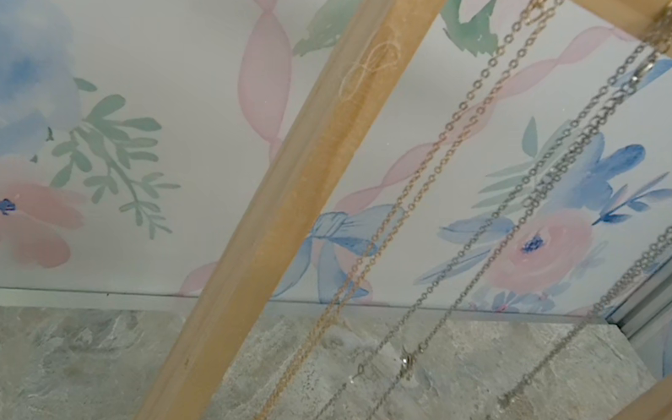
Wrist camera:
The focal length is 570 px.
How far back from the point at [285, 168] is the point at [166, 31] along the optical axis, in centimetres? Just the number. 13
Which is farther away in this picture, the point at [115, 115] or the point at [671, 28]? point at [115, 115]
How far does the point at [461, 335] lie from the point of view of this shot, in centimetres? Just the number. 59
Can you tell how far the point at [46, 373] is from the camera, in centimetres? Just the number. 36
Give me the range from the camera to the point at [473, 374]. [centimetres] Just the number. 56
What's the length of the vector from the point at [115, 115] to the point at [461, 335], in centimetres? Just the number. 40
